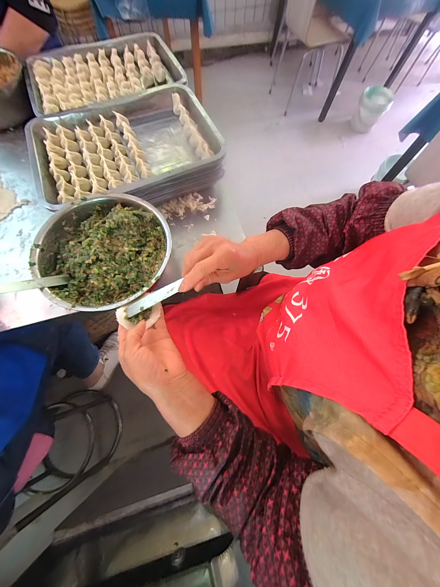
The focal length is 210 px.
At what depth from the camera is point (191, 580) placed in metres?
0.338

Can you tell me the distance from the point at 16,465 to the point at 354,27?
2565 mm

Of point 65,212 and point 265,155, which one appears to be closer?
point 65,212

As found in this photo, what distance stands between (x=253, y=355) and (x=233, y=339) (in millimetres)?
57

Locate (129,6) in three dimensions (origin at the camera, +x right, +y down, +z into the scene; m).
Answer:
(-0.422, -1.338, 0.959)

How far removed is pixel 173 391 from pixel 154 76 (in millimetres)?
785

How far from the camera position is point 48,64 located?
0.550 metres

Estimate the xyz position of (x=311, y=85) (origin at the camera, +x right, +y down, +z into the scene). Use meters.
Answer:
(0.744, -1.694, 1.674)

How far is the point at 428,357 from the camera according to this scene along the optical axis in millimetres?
142

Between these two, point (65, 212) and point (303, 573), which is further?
point (65, 212)

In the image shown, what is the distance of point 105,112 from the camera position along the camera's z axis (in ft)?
1.602

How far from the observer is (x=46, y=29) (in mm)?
597

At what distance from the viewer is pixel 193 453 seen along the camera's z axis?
24.0 cm

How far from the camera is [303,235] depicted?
1.089ft

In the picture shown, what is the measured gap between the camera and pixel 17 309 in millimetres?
438

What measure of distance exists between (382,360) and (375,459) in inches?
2.66

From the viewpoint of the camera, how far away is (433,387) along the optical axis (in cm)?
12.8

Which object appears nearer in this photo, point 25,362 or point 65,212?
point 65,212

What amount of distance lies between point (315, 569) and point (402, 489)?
125 mm

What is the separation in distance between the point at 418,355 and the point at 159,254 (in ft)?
1.192

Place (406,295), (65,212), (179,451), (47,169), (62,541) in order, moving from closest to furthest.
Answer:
(406,295) → (179,451) → (65,212) → (47,169) → (62,541)

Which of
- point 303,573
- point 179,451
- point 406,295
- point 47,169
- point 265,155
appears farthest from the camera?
point 265,155

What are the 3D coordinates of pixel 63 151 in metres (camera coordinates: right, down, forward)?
(-0.349, -0.316, 0.458)
